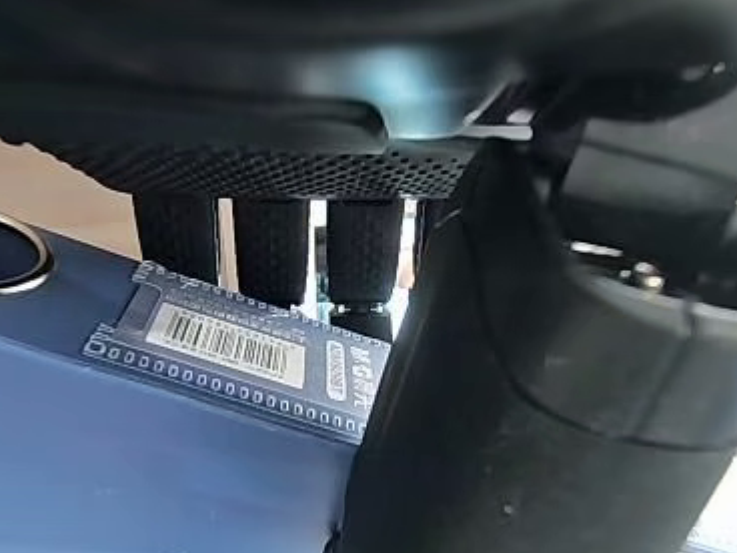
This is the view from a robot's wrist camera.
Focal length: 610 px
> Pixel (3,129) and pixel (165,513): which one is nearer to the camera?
The closer one is pixel (3,129).
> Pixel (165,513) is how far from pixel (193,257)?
It's about 5.5 cm.
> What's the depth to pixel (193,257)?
Close to 13.3 cm.
